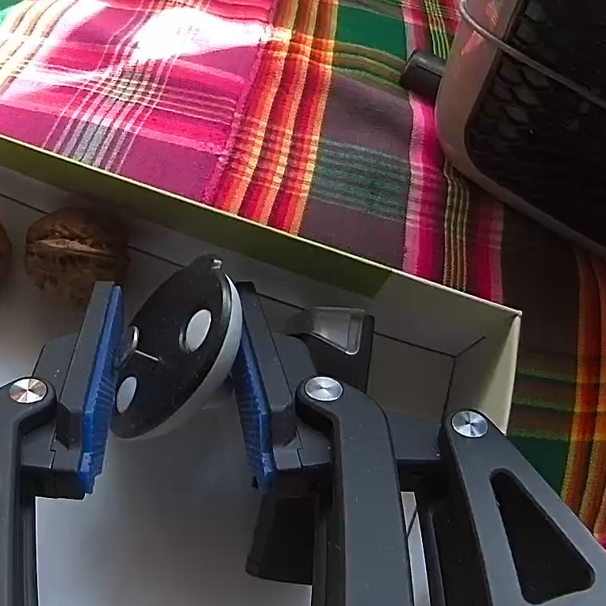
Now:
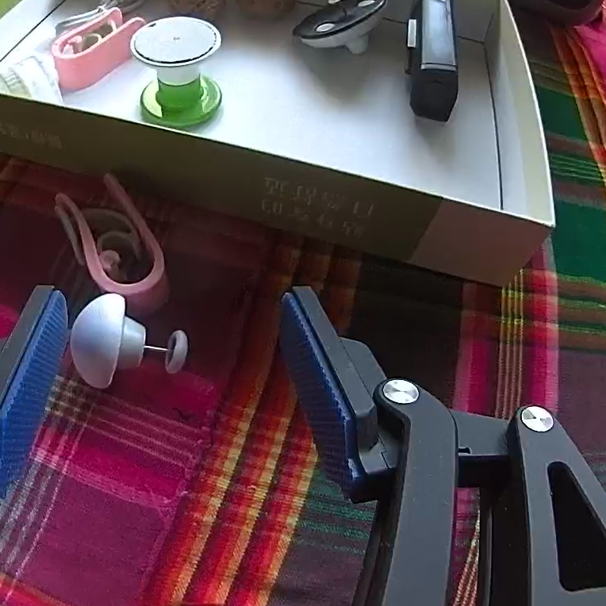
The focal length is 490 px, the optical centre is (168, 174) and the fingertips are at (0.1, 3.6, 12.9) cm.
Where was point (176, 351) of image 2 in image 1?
out of view
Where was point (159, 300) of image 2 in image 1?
out of view
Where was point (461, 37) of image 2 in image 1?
[411, 349]
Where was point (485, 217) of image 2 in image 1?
out of view
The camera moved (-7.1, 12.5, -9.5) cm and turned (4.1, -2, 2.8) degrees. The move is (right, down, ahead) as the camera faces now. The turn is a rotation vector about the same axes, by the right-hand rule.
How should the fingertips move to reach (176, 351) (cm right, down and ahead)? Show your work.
Same point in image 1: out of view, so can't triangulate
Depth by eye ≈ 12.4 cm
Right of the camera ≈ 0.2 cm
Down from the camera ≈ 4.7 cm
From the fingertips = (right, down, depth) − fingertips = (0.2, 4.7, 12.4) − (0.1, 3.6, 12.9) = (0.1, 1.1, -0.5) cm
Between the fingers? yes
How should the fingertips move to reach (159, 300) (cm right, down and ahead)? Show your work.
Same point in image 1: out of view, so can't triangulate
Depth by eye ≈ 13.6 cm
Right of the camera = (x − centre x) × depth / focal length = (159 − 168) × 13.6 / 490 = -0.2 cm
Down from the camera = (y − centre y) × depth / focal length = (300 − 174) × 13.6 / 490 = 3.5 cm
From the fingertips = (right, down, depth) − fingertips = (-0.2, 3.5, 13.6) − (0.1, 3.6, 12.9) = (-0.3, -0.1, 0.7) cm
Between the fingers? maybe
